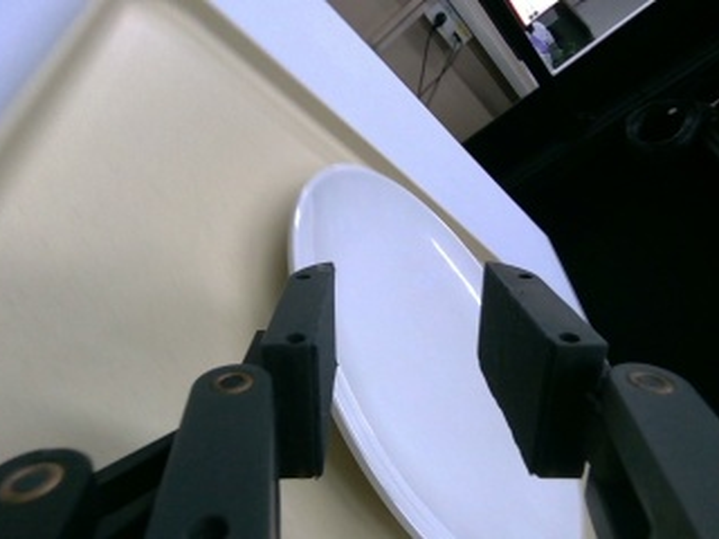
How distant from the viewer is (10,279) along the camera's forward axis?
11.0 cm

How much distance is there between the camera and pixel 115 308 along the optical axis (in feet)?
0.416

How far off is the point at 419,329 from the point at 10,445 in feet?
0.601

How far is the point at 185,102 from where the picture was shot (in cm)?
19.7

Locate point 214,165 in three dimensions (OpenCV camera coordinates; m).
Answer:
(-0.056, -0.041, 0.190)

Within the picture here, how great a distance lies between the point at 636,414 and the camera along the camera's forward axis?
0.059 meters

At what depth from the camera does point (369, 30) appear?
1.547 metres

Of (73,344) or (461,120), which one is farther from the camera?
(461,120)

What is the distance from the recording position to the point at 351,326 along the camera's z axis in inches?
8.02

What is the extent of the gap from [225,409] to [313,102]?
0.236 meters

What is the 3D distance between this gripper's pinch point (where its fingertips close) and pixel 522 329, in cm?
3.3

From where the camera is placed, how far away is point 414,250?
0.944ft

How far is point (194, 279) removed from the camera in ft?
0.502

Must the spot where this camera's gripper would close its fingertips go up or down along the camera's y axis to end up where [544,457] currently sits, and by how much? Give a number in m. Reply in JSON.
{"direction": "down", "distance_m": 0.023}

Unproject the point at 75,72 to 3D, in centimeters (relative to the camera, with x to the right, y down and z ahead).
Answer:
(-9.1, -6.3, 15.7)

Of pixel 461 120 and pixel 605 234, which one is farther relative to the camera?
pixel 461 120

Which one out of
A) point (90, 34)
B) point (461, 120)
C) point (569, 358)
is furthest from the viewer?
point (461, 120)

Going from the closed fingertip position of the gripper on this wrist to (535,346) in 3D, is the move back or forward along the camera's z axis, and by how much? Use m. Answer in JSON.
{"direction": "back", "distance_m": 0.033}

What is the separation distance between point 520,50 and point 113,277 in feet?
4.404

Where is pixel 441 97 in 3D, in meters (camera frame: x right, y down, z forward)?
(0.294, -0.615, 1.737)

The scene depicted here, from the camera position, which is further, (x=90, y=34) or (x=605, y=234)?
(x=605, y=234)

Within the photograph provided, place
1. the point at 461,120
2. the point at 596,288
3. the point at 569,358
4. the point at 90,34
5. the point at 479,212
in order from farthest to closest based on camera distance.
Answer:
1. the point at 461,120
2. the point at 596,288
3. the point at 479,212
4. the point at 90,34
5. the point at 569,358

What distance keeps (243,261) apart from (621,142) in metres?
1.495

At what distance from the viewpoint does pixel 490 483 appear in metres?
0.222

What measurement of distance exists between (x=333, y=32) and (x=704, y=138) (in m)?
1.262

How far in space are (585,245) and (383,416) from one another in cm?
133.7

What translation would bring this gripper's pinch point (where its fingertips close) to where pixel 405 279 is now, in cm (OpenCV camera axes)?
(1.3, -0.2, 15.4)
